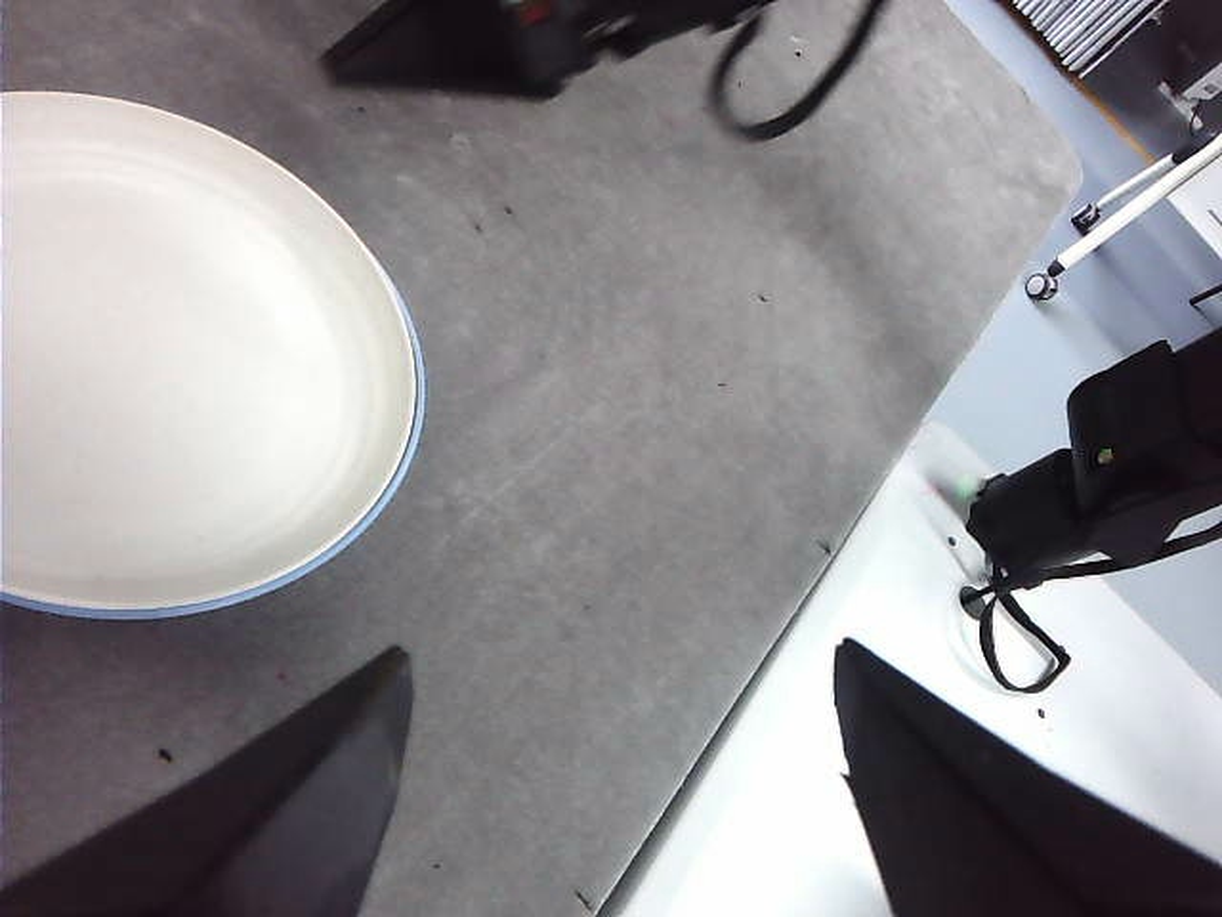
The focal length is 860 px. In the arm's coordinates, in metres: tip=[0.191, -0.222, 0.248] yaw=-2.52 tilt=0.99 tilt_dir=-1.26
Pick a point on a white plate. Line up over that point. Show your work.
White plate: at (214, 371)
Going straight down, the gripper lands at: (352, 872)
Gap right in the image ≈ -0.085 m
Gap up in the image ≈ 0.170 m
Image right, in the arm's axes = (cos(yaw), sin(yaw)) = (cos(-2.52), sin(-2.52)) = (-0.813, -0.582)
Image up, in the arm's axes = (-sin(yaw), cos(yaw)) = (0.582, -0.813)
Move = gap right * image right + gap up * image up = -0.085 * (-0.813, -0.582) + 0.170 * (0.582, -0.813) = (0.168, -0.089) m
New position = tip + move = (0.191, -0.222) + (0.168, -0.089) = (0.359, -0.311) m
Length of the move = sqrt(0.168^2 + (-0.089)^2) = 0.190 m
Lined up before the move (within 0.02 m)? 0.190 >= 0.02, so no
